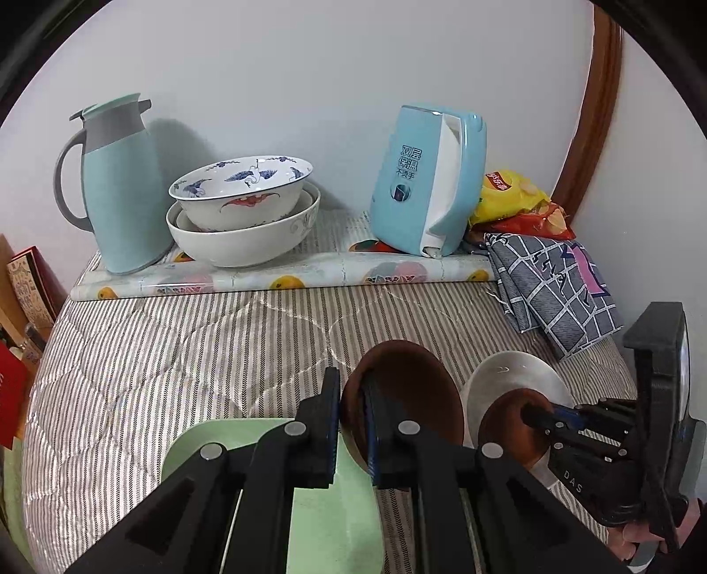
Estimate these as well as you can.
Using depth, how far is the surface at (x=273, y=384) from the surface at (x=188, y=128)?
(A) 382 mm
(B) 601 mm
(A)
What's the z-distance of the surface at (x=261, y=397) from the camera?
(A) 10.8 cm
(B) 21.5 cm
(B)
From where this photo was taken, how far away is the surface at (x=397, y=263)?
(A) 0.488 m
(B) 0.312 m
(B)
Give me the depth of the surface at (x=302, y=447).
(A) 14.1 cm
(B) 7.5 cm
(B)
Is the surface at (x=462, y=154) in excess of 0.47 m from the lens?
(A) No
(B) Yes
(A)
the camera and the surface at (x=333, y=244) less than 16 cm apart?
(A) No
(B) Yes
(A)
